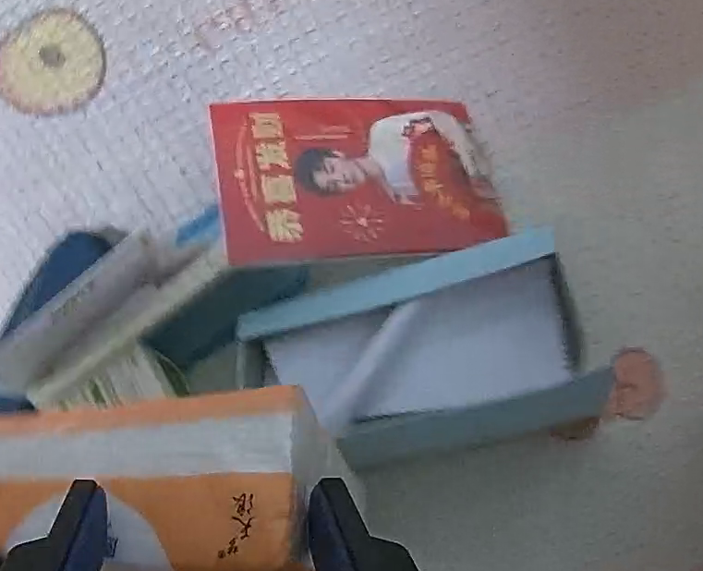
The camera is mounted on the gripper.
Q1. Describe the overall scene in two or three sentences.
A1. Several boxes and packages lie in a loose pile on a pale, textured surface with faded round prints. An orange and white package sits in front near two dark gripper fingers, with an open pale-blue box and a red printed item behind it. The image is slightly blurry.

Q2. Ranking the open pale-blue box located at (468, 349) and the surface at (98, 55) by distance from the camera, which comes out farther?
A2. The surface at (98, 55).

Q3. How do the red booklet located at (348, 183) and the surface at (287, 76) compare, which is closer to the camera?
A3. The red booklet located at (348, 183).

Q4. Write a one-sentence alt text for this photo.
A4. A gripper reaches toward an orange and white package beside an open box and other items on a pale textured surface.

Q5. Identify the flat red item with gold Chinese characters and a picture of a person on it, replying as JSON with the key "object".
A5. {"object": "red printed packet or booklet"}

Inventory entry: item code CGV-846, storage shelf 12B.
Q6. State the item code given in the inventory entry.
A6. CGV-846

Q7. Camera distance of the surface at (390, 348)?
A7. 24.9 centimeters.

